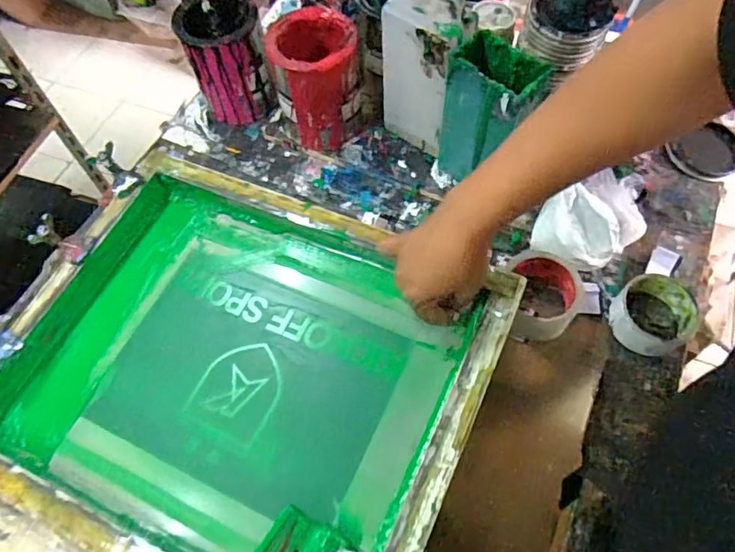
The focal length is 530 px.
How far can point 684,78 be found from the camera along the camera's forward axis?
0.331m

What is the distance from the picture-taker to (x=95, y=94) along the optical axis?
2.035 metres

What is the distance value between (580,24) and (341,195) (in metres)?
0.365

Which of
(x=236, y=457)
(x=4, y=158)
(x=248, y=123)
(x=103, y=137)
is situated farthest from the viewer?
(x=103, y=137)

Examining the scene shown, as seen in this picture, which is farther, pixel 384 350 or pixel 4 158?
pixel 4 158

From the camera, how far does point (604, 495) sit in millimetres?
528

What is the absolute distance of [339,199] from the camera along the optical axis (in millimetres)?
711

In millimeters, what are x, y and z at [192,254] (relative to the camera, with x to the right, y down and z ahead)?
(-218, -27, 669)

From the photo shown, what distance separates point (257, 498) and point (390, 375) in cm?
17.7

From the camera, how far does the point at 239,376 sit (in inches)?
23.36

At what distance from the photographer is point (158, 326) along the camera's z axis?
0.626 metres

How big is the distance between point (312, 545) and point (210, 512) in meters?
0.259

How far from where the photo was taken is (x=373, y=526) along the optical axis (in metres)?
0.502

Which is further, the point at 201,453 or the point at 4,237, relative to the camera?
the point at 4,237

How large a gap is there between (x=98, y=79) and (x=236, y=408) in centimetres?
191.8

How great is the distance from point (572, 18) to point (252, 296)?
513 millimetres

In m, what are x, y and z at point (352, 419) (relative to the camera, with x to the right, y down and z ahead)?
(-0.015, 0.150, 0.561)

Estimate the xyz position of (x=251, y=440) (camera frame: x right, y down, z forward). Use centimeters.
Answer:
(-12.0, 17.0, 56.2)

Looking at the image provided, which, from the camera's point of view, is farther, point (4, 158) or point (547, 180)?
point (4, 158)

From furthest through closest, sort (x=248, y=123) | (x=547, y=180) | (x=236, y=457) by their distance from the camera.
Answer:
1. (x=248, y=123)
2. (x=236, y=457)
3. (x=547, y=180)

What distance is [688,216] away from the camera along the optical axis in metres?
0.668

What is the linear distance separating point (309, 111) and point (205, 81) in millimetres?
166

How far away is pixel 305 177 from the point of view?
73.0 centimetres
